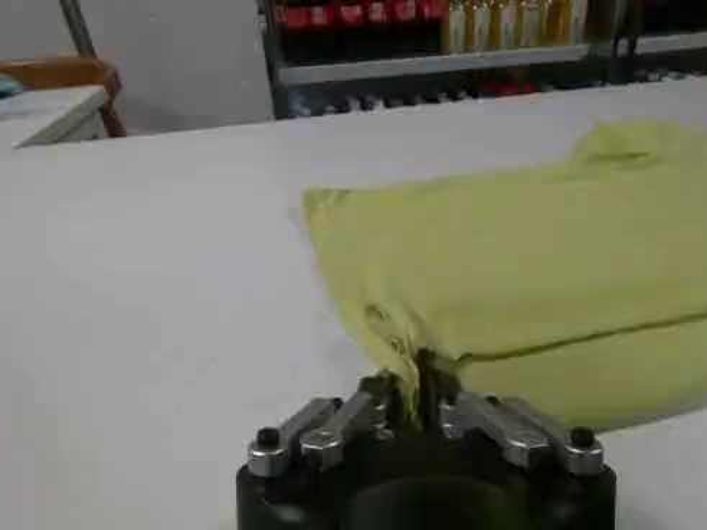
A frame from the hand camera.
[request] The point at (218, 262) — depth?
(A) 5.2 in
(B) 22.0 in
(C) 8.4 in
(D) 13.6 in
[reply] (D)
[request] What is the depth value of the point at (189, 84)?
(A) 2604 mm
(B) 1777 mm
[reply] (B)
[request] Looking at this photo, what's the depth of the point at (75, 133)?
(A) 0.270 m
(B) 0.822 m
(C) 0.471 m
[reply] (B)
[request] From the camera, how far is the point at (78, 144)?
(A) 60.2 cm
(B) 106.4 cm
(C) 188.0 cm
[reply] (A)
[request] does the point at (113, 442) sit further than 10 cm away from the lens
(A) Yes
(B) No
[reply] (A)
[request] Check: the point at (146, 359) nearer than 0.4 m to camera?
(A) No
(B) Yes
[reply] (B)
